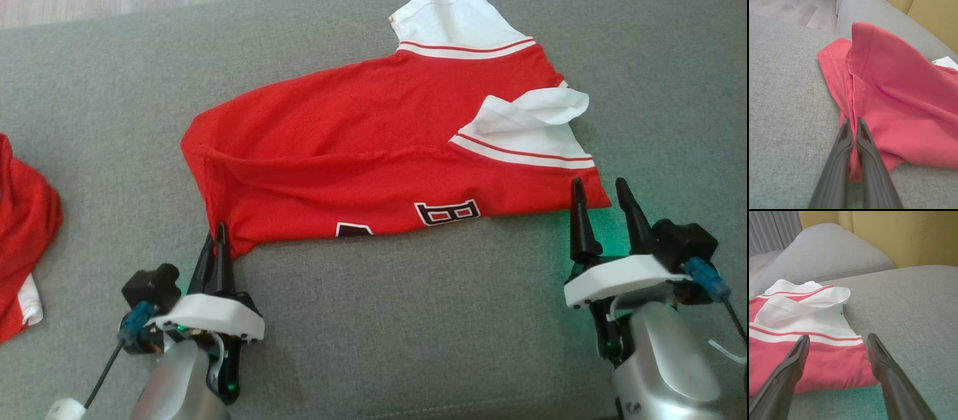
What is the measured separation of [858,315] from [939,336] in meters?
0.101

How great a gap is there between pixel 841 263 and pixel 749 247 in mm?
3607

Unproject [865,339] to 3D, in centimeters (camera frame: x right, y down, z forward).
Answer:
(1.4, 2.9, 17.0)

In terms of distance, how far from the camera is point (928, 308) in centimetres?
21.5

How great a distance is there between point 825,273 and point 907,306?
1.185 ft

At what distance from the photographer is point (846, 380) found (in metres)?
0.110

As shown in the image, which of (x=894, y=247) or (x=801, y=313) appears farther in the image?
(x=894, y=247)

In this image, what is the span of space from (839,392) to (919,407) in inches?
3.29

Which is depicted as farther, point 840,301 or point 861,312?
point 861,312

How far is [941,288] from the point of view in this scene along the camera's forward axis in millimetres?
264

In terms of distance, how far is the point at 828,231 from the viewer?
127.3 centimetres

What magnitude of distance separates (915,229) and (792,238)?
11.048 feet

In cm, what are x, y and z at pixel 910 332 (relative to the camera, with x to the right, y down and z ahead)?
(6.7, 2.1, 17.8)

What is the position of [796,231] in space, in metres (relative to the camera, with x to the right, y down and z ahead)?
(-1.229, -1.799, 3.061)

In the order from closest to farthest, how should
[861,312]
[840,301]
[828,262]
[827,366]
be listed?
[827,366] < [840,301] < [861,312] < [828,262]

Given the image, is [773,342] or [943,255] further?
[943,255]

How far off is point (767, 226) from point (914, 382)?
3.846 m

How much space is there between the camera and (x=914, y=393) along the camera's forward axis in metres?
0.063

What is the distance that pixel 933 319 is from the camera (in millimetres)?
195

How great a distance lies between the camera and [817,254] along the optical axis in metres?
0.612

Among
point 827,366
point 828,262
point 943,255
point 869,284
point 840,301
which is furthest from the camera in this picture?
point 828,262

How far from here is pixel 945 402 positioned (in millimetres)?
116

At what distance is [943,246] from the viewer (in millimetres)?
463
